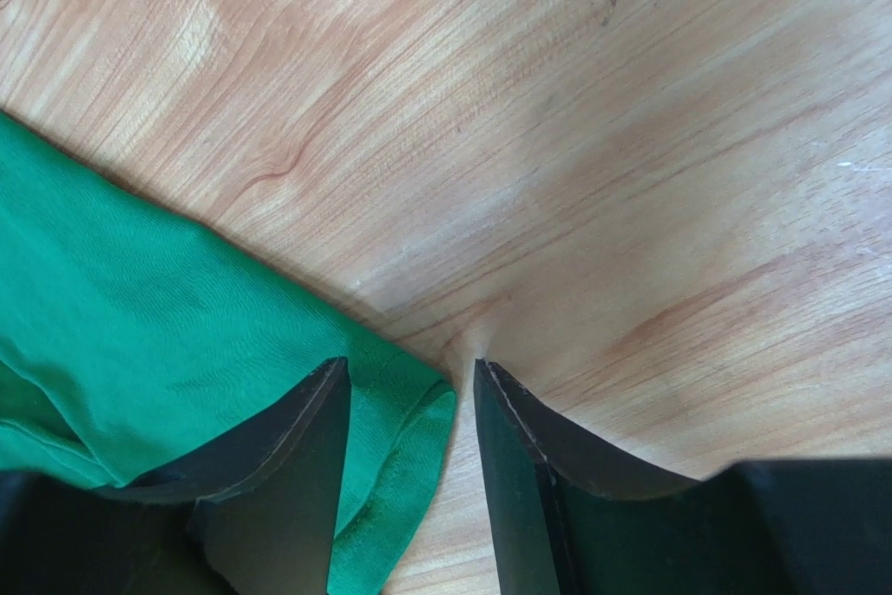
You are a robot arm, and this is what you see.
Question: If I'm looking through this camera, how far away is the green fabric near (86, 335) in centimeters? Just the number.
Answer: 21.7

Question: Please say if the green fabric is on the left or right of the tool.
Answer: left

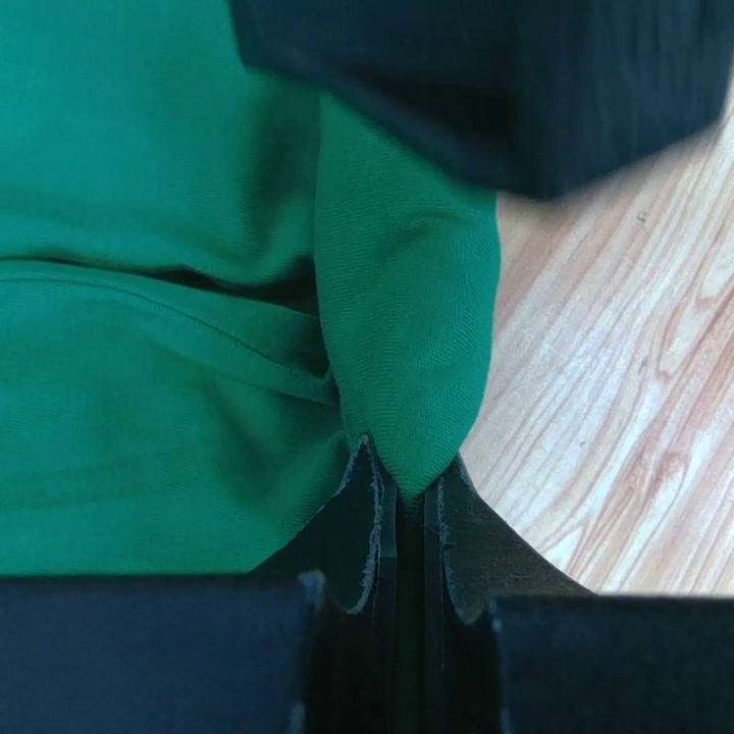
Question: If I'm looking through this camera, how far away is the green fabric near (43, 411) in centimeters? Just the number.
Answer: 15.2

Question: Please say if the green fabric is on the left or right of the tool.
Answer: left

